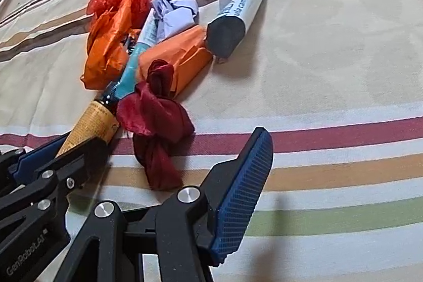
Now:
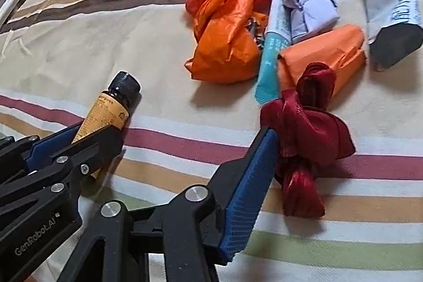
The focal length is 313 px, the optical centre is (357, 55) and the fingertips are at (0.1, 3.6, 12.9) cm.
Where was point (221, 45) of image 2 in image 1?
[99, 58]
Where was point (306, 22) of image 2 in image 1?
[164, 30]
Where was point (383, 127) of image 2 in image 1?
[215, 110]
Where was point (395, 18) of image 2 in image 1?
[219, 14]
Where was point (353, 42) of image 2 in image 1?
[196, 41]
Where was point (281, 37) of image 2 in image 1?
[146, 45]
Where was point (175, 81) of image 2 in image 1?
[82, 94]
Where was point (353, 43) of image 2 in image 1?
[196, 42]
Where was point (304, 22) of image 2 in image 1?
[164, 31]
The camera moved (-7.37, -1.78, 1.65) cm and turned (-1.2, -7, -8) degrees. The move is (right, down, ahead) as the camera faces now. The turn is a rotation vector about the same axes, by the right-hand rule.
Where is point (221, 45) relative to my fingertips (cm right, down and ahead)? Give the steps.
In image 1: (99, 58)
Lens distortion: too large to triangulate
Depth by eye ≈ 15.2 cm
Right of the camera ≈ -7.1 cm
Down from the camera ≈ -0.5 cm
From the fingertips = (right, down, depth) − fingertips = (-7.1, -0.5, 15.2) − (0.1, 3.6, 12.9) = (-7.2, -4.1, 2.3) cm
If I closed now, would that point be between the fingertips? no
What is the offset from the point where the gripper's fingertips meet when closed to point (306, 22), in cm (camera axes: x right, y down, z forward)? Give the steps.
In image 1: (164, 30)
Lens distortion: too large to triangulate
Depth by eye ≈ 17.5 cm
Right of the camera = (x − centre x) × depth ÷ focal length = (306 − 357) × 17.5 ÷ 313 = -2.9 cm
Down from the camera = (y − centre y) × depth ÷ focal length = (22 − 55) × 17.5 ÷ 313 = -1.8 cm
From the fingertips = (right, down, depth) − fingertips = (-2.9, -1.8, 17.5) − (0.1, 3.6, 12.9) = (-3.0, -5.4, 4.6) cm
If I closed now, would that point be between the fingertips? no
